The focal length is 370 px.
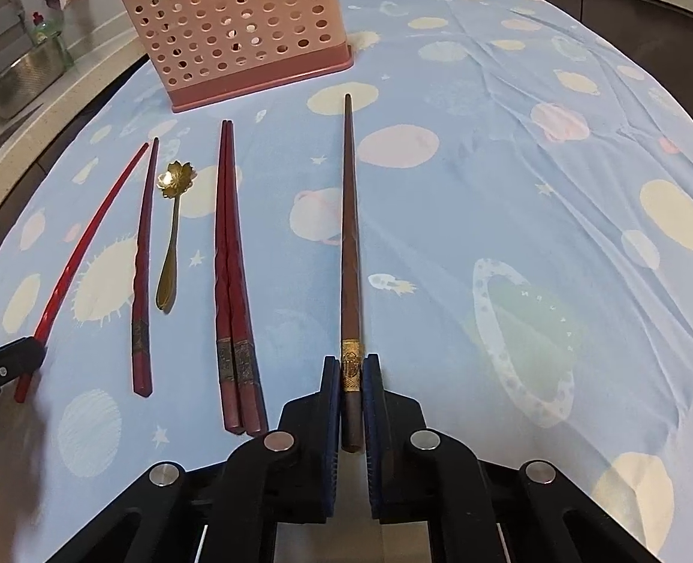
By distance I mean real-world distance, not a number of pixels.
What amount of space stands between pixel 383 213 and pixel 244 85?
216 millimetres

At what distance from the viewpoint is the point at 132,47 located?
0.47 metres

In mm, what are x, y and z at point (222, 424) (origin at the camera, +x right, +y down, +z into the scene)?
(-49, 56, 133)

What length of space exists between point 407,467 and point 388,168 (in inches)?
6.37

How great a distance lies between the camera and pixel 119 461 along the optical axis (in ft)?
0.42

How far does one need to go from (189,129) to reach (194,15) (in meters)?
0.10

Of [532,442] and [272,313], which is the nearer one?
[532,442]

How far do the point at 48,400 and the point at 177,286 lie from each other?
0.11 metres

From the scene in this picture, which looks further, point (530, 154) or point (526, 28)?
point (526, 28)

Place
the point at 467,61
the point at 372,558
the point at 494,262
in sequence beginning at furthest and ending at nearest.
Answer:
1. the point at 467,61
2. the point at 494,262
3. the point at 372,558

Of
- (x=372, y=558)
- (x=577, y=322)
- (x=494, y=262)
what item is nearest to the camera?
(x=372, y=558)

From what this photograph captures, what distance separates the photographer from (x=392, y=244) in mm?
166

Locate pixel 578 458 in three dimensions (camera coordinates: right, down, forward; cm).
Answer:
(7.9, 6.1, 9.8)

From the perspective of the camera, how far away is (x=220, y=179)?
0.720ft

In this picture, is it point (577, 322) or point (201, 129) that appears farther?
point (201, 129)

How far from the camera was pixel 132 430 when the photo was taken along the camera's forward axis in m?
0.14

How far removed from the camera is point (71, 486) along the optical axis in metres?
0.12

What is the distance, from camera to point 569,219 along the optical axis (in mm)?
154

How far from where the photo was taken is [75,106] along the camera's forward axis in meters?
0.40

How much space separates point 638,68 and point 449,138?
268mm

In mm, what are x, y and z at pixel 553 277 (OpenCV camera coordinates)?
(87, -2, 140)

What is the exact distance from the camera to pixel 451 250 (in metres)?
0.16

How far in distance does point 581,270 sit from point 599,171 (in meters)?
0.08
